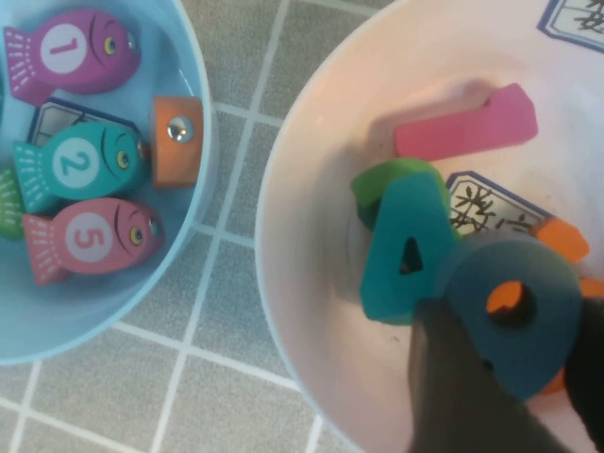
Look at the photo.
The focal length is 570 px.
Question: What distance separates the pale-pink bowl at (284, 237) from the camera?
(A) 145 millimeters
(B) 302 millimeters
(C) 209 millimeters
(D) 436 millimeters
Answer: A

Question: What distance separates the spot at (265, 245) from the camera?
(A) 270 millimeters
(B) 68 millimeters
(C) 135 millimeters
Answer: C

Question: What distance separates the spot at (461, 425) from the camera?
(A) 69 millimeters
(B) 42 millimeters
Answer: A

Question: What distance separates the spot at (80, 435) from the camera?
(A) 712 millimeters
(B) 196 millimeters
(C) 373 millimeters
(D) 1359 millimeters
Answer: B

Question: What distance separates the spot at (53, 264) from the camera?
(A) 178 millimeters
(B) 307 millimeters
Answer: A

